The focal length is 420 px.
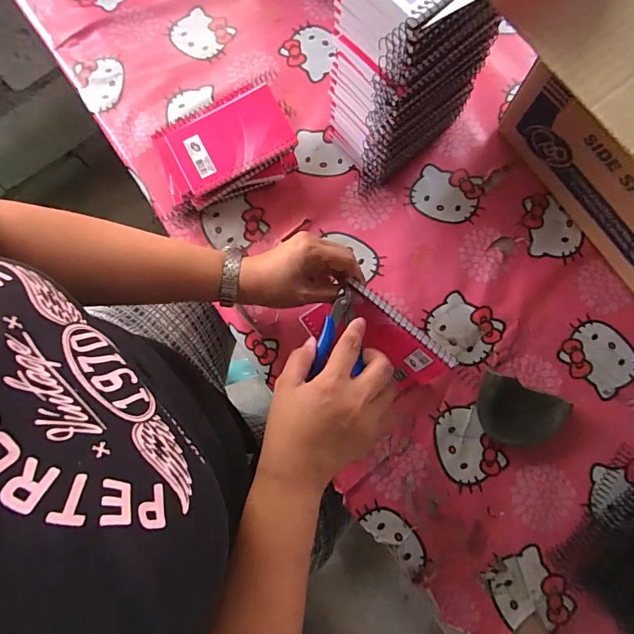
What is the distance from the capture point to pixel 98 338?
27.6 centimetres

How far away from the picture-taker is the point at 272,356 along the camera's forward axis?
474mm

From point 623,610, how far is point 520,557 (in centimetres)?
9.4

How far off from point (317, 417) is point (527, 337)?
284 mm

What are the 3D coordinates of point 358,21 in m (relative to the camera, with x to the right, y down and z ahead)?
(0.034, -0.244, 0.345)

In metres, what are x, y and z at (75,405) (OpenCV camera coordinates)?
(-0.135, 0.049, 0.232)

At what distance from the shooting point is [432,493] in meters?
0.44

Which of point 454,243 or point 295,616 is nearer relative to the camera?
point 295,616

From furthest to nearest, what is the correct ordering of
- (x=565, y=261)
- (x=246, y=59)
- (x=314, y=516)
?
1. (x=246, y=59)
2. (x=565, y=261)
3. (x=314, y=516)

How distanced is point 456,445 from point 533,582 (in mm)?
148

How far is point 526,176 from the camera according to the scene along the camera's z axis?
0.51m

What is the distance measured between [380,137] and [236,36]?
0.30 meters

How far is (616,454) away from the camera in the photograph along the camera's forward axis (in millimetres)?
442

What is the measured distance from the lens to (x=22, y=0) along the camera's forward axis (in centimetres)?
56.3

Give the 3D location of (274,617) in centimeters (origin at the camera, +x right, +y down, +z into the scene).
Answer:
(-2.9, 20.6, 28.6)

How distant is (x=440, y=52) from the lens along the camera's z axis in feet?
1.15

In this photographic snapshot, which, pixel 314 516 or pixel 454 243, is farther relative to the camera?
pixel 454 243

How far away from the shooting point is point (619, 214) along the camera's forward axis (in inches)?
17.13

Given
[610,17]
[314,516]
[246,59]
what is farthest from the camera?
[246,59]

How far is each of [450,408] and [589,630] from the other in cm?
24.4

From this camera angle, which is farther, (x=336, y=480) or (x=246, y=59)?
(x=246, y=59)

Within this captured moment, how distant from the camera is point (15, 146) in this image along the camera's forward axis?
1079 mm

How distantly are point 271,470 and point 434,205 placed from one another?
361 millimetres
